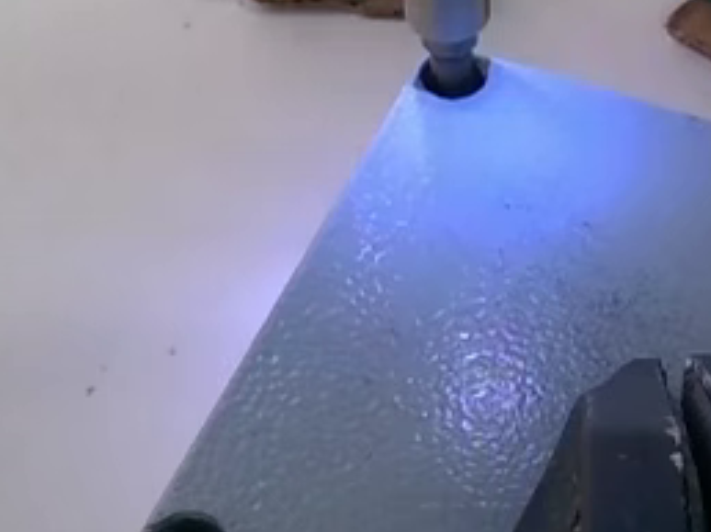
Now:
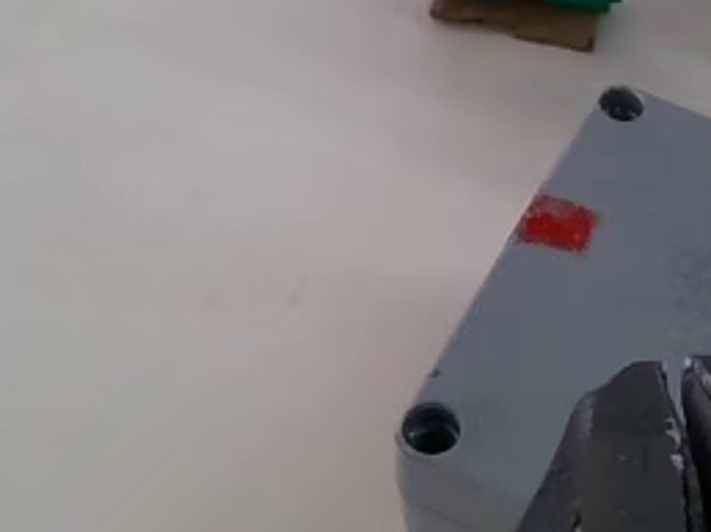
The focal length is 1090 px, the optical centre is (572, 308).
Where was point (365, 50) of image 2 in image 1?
[169, 54]
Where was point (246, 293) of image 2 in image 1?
[23, 398]
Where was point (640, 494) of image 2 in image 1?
on the gripper
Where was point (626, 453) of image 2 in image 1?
on the gripper
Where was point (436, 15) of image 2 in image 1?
out of view
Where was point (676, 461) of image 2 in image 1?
on the gripper
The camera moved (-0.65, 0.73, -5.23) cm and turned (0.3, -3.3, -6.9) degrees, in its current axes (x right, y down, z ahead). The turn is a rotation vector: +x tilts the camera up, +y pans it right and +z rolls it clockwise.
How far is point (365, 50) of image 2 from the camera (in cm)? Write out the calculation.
Match in image 1: (169, 54)
Lens distortion: small
With the camera's turn undone = (169, 54) rotated by (-0.3, 3.3, 6.9) degrees = (271, 23)
Disparity in x = 271 − 365 = -94 px
Pixels from centre = 271 − 572 = -301 px
Depth = (focal length × move right − pixels from centre × move ahead) ÷ disparity = (1090 × (-0.65) − (-301) × (-5.23)) ÷ (-94) = (-708.5 − 1574.23) ÷ (-94) = -2282.73 ÷ (-94) = 24.3 cm
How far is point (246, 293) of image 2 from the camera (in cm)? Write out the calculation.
Match in image 1: (23, 398)
Lens distortion: small
With the camera's turn undone = (23, 398) rotated by (-0.3, 3.3, 6.9) degrees = (92, 340)
Disparity in x = 92 − 246 = -154 px
Pixels from centre = 92 − 572 = -480 px
Depth = (focal length × move right − pixels from centre × move ahead) ÷ disparity = (1090 × (-0.65) − (-480) × (-5.23)) ÷ (-154) = (-708.5 − 2510.4) ÷ (-154) = -3218.9 ÷ (-154) = 20.9 cm
